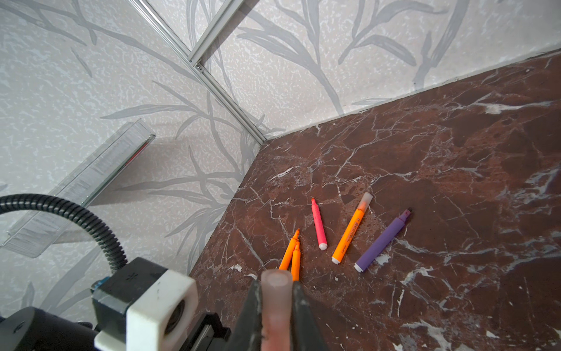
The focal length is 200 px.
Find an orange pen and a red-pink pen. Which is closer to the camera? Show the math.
Orange pen: pixel (349, 237), depth: about 34.2 cm
Red-pink pen: pixel (318, 224), depth: about 39.7 cm
Compare the depths: 34.2 < 39.7
Closer: orange pen
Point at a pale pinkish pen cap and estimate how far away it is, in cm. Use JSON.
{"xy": [275, 303], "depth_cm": 8.5}
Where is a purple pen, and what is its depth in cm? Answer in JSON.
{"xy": [383, 240], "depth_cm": 30.2}
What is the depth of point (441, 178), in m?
0.311
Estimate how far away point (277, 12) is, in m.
0.489
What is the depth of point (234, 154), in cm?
83.1
